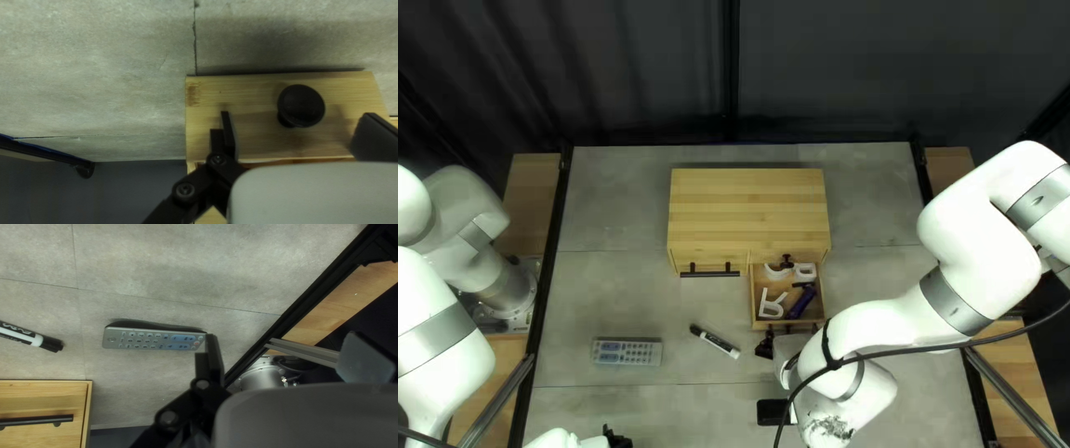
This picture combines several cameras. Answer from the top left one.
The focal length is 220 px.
Prompt: Determine whether the black knob at 300,105 is narrower than 6 centimeters.
[A] No
[B] Yes
Response: B

Prompt: What depth does the camera see the black knob at 300,105 at?
[A] 15.8 centimeters
[B] 5.1 centimeters
[C] 27.8 centimeters
[D] 9.0 centimeters
Response: A

